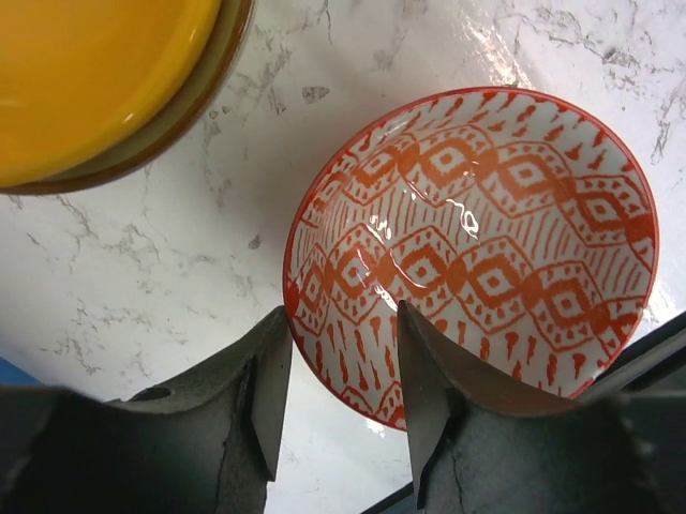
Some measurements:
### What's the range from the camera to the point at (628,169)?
12.5 cm.

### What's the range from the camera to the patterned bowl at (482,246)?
17.2 cm.

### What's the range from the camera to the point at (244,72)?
17.0 cm.

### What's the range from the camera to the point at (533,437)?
4.3 cm.

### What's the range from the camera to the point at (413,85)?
17.5 cm.

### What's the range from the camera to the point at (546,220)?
15.5 cm.

